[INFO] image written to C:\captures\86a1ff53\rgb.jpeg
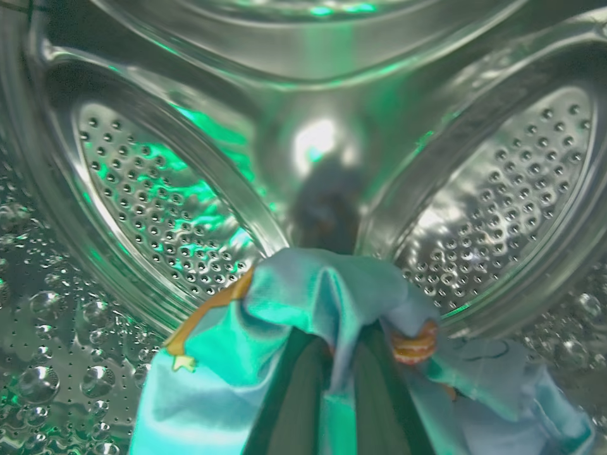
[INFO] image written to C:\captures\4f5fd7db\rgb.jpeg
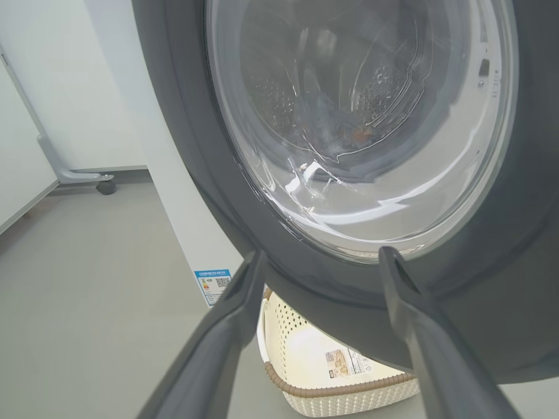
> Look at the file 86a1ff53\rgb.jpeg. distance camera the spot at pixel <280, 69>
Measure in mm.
221 mm
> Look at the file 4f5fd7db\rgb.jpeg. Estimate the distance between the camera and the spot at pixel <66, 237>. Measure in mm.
915 mm
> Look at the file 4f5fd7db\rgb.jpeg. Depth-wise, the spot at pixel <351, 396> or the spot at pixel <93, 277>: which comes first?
the spot at pixel <351, 396>
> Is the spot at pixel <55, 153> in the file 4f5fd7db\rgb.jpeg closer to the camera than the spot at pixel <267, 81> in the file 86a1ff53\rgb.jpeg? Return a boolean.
false
